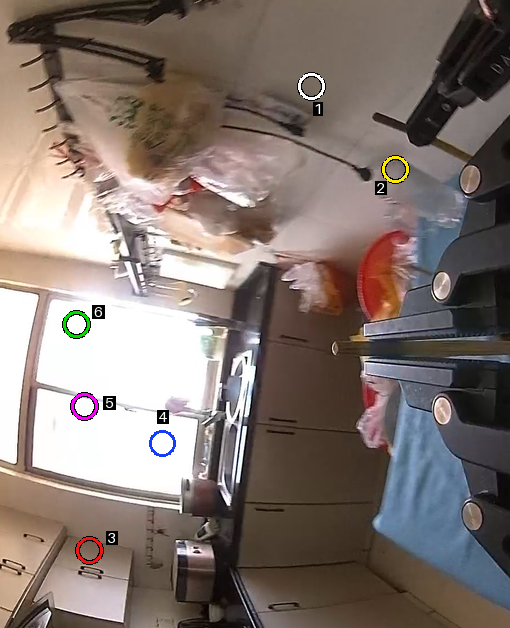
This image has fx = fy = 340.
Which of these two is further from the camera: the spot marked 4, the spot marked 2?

spot marked 4

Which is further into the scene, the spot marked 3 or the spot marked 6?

spot marked 6

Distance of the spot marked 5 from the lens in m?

1.88

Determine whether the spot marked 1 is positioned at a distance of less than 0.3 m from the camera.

No.

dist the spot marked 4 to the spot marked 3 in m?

0.84

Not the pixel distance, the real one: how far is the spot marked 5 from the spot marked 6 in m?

0.51

